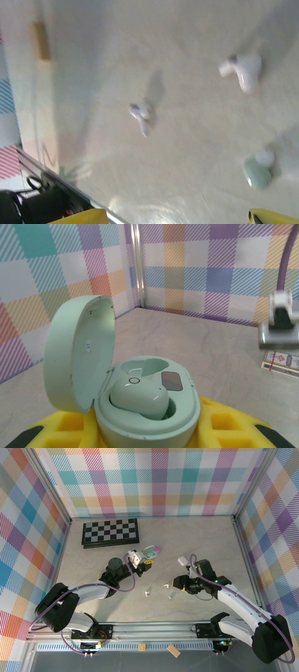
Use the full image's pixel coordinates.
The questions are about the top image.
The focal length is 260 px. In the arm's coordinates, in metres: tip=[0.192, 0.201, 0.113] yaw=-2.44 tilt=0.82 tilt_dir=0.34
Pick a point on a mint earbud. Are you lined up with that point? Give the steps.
Mint earbud: at (257, 172)
Going straight down, the gripper lands at: (292, 155)
Offset right in the image ≈ -0.022 m
Offset up in the image ≈ -0.017 m
Image right, in the arm's axes = (cos(yaw), sin(yaw)) = (cos(-2.44), sin(-2.44)) = (-0.764, -0.645)
Image up, in the arm's axes = (-sin(yaw), cos(yaw)) = (0.645, -0.764)
Move = offset right × image right + offset up × image up = -0.022 × (-0.764, -0.645) + (-0.017) × (0.645, -0.764) = (0.006, 0.027) m
Target = tip + move = (0.192, 0.201) + (0.006, 0.027) = (0.198, 0.228) m
Distance to move = √(0.006² + 0.027²) = 0.028 m
Lined up (within 0.02 m)? 0.028 ≥ 0.02, so no
